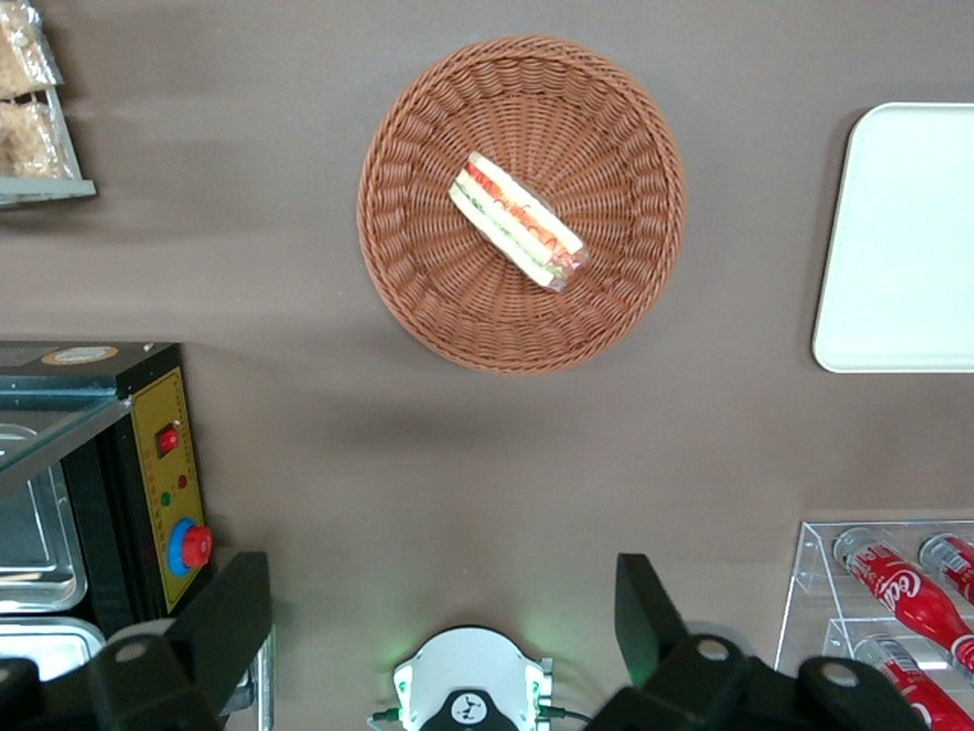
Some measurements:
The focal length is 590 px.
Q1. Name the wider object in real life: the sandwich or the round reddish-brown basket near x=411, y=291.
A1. round reddish-brown basket

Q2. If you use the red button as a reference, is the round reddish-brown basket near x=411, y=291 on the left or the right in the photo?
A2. right

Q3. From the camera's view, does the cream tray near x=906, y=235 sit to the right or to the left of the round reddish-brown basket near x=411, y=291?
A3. right

